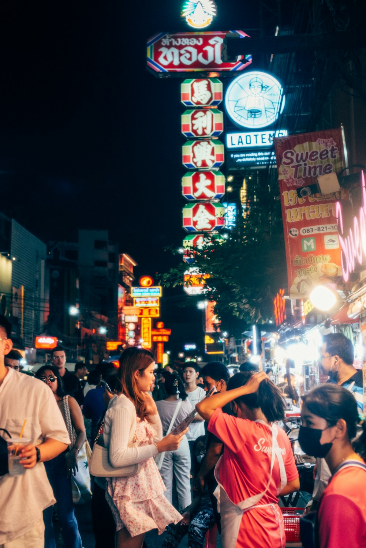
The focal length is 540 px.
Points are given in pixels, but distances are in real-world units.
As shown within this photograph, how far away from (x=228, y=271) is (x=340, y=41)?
7.48m

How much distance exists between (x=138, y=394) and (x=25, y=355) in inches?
1676

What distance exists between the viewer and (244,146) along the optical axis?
66.2ft

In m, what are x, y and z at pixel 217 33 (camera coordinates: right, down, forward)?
(1.45, -10.07, 22.64)

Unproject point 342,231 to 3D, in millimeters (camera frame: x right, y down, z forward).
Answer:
(2360, -626, 7996)

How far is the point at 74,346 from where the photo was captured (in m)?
63.6

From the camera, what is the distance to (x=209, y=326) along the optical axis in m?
40.1

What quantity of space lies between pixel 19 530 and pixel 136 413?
4.65ft

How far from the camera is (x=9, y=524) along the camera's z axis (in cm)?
296

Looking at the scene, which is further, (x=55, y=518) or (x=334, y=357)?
(x=55, y=518)

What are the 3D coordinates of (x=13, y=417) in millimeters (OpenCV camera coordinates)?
(-977, 827, 3117)

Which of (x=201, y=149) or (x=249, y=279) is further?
(x=201, y=149)

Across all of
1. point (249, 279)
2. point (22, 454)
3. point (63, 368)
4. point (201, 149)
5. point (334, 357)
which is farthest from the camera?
point (201, 149)

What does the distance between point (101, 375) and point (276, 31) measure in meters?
21.6

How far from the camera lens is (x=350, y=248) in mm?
7047

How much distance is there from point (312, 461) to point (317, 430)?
482cm

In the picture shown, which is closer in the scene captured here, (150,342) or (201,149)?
(201,149)

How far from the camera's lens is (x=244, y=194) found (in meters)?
21.0

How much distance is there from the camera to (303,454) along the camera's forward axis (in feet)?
22.8

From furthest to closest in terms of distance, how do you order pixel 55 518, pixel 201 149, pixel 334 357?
pixel 201 149 → pixel 55 518 → pixel 334 357

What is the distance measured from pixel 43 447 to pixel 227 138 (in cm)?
1904

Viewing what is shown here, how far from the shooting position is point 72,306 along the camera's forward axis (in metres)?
64.2

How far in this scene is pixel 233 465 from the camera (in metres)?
3.44
